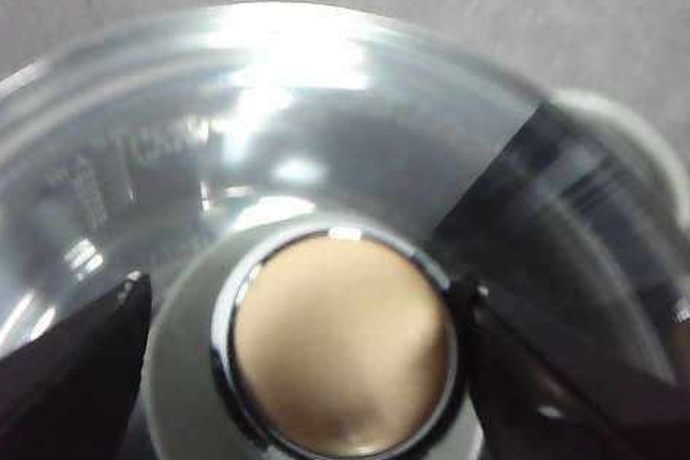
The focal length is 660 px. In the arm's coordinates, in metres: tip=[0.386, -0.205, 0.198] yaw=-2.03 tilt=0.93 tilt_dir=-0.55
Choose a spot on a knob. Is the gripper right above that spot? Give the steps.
Knob: pixel (339, 371)
Going straight down, the gripper lands at: (302, 293)
Offset right in the image ≈ 0.005 m
Offset up in the image ≈ -0.017 m
Image right, in the arm's axes = (cos(yaw), sin(yaw)) = (cos(-2.03), sin(-2.03)) = (-0.443, -0.896)
Image up, in the arm's axes = (-sin(yaw), cos(yaw)) = (0.896, -0.443)
Move = offset right × image right + offset up × image up = 0.005 × (-0.443, -0.896) + (-0.017) × (0.896, -0.443) = (-0.017, 0.003) m
Target = tip + move = (0.386, -0.205) + (-0.017, 0.003) = (0.369, -0.202) m
Distance to move = √((-0.017)² + 0.003²) = 0.017 m
Lined up (within 0.02 m)? 0.017 < 0.02, so yes
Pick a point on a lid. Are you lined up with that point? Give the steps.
Lid: pixel (189, 158)
Going straight down, the gripper lands at: (302, 293)
Offset right in the image ≈ -0.031 m
Offset up in the image ≈ 0.073 m
Image right, in the arm's axes = (cos(yaw), sin(yaw)) = (cos(-2.03), sin(-2.03)) = (-0.443, -0.896)
Image up, in the arm's axes = (-sin(yaw), cos(yaw)) = (0.896, -0.443)
Move = offset right × image right + offset up × image up = -0.031 × (-0.443, -0.896) + 0.073 × (0.896, -0.443) = (0.079, -0.005) m
Target = tip + move = (0.386, -0.205) + (0.079, -0.005) = (0.465, -0.210) m
Distance to move = √(0.079² + (-0.005)²) = 0.079 m
Lined up (within 0.02 m)? 0.079 ≥ 0.02, so no
